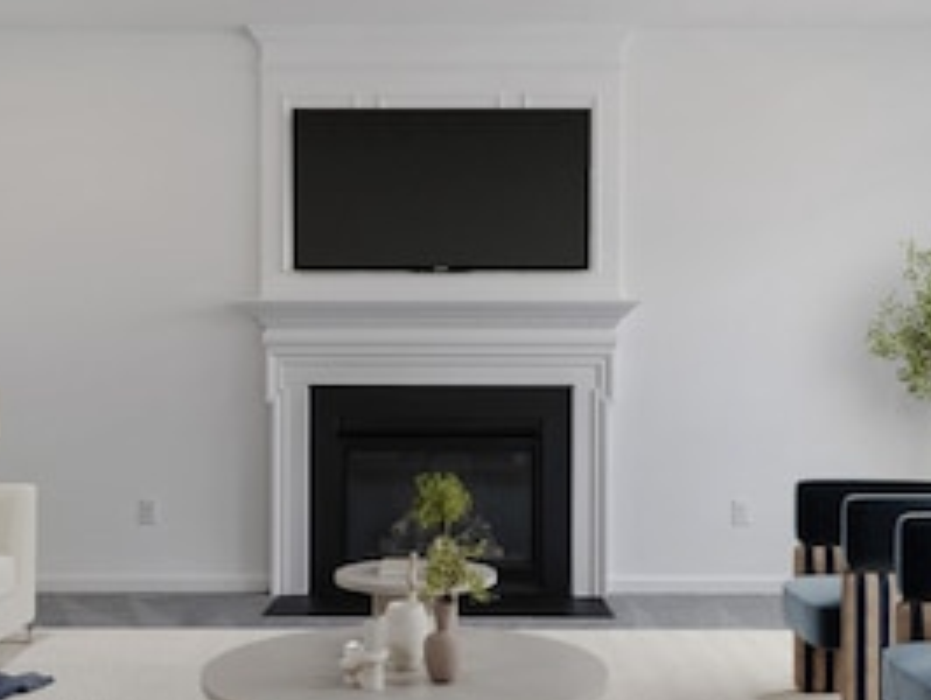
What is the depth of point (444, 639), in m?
3.109
